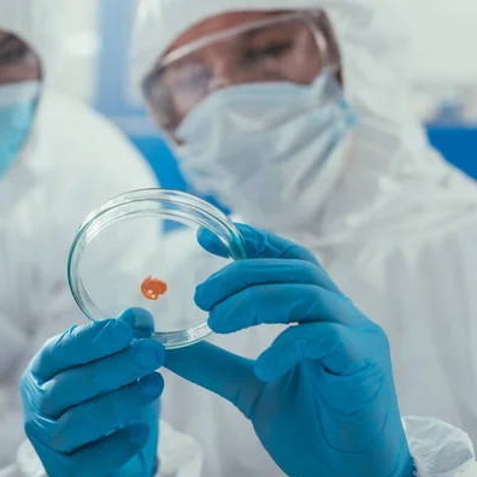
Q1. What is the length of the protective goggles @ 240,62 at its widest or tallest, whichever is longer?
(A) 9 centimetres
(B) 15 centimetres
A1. B

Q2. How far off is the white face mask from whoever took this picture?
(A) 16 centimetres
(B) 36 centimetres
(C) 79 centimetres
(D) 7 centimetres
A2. C

